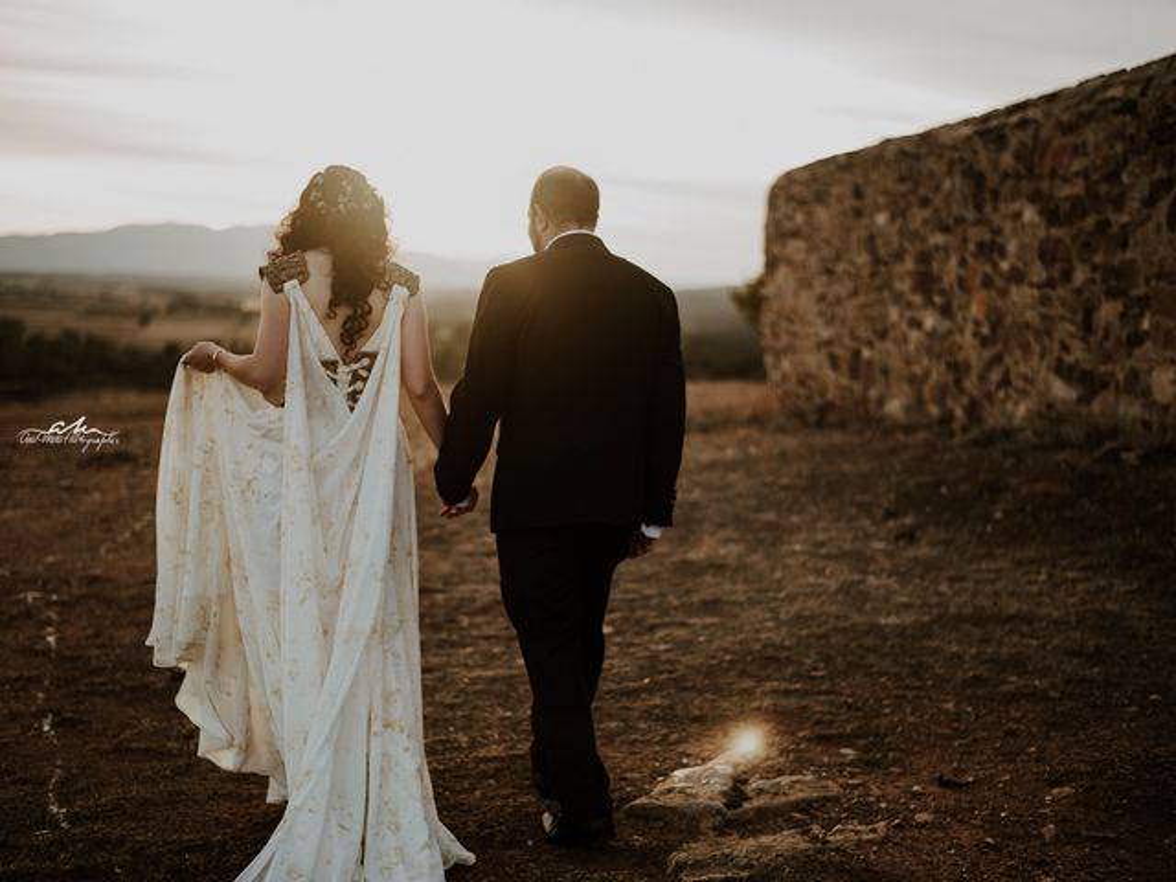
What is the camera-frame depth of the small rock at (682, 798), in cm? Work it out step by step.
Edges: (626, 813), (739, 785)
True span across the view ~ 39.3 cm
Span in pixels = sqrt((739 - 626)**2 + (813 - 785)**2) = 116 px
Focal length ~ 1220 px
Depth = focal length * true span / span in pixels = 1220 * 39.3 / 116 = 413.3 cm
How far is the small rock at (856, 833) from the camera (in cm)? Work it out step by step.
Edges: (823, 837), (889, 832)
True span across the view ~ 20.8 cm
Span in pixels = sqrt((889 - 823)**2 + (837 - 832)**2) = 66 px
Depth = focal length * true span / span in pixels = 1220 * 20.8 / 66 = 384.5 cm
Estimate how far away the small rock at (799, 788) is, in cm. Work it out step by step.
Edges: (745, 791), (839, 787)
True span across the view ~ 33.1 cm
Span in pixels = sqrt((839 - 745)**2 + (791 - 787)**2) = 94 px
Depth = focal length * true span / span in pixels = 1220 * 33.1 / 94 = 429.6 cm
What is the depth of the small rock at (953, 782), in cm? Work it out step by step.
Edges: (935, 780), (975, 782)
True span across the view ~ 14.1 cm
Span in pixels = sqrt((975 - 935)**2 + (782 - 780)**2) = 40 px
Depth = focal length * true span / span in pixels = 1220 * 14.1 / 40 = 430.1 cm
